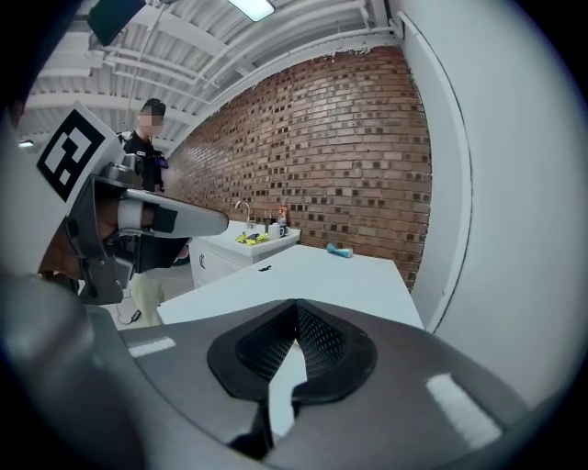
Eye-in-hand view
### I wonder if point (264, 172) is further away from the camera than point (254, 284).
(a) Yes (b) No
(a) Yes

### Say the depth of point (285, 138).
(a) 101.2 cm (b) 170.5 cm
(a) 101.2 cm

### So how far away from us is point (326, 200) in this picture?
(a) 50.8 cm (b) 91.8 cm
(b) 91.8 cm

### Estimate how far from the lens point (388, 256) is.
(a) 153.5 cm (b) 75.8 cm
(b) 75.8 cm

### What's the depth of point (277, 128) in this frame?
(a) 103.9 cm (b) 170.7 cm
(a) 103.9 cm

